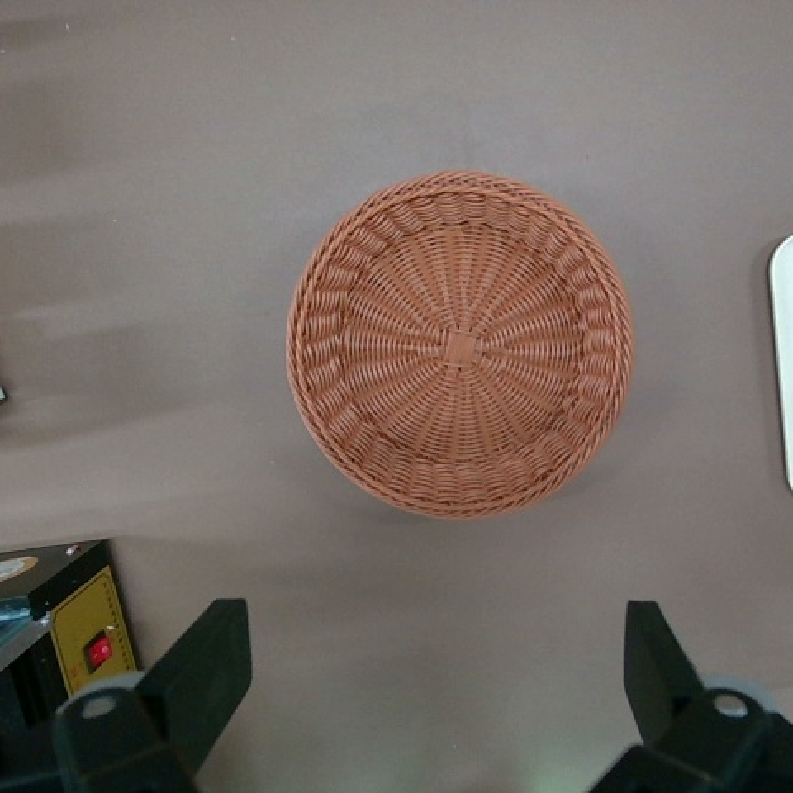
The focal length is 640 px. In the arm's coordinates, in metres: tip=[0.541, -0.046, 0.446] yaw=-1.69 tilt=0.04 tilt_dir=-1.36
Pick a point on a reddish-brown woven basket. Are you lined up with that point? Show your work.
Reddish-brown woven basket: pixel (461, 326)
Spot straight below the gripper: (457, 390)
Error right in the image ~ 0.005 m
Error up in the image ~ 0.059 m
Image right, in the arm's axes = (cos(yaw), sin(yaw)) = (cos(-1.69), sin(-1.69)) = (-0.119, -0.993)
Image up, in the arm's axes = (-sin(yaw), cos(yaw)) = (0.993, -0.119)
Move = error right * image right + error up * image up = 0.005 * (-0.119, -0.993) + 0.059 * (0.993, -0.119) = (0.058, -0.012) m
New position = tip + move = (0.541, -0.046) + (0.058, -0.012) = (0.599, -0.058) m
Distance to move = sqrt(0.058**2 + (-0.012)**2) = 0.059 m
Lined up (within 0.02 m)? 0.059 >= 0.02, so no
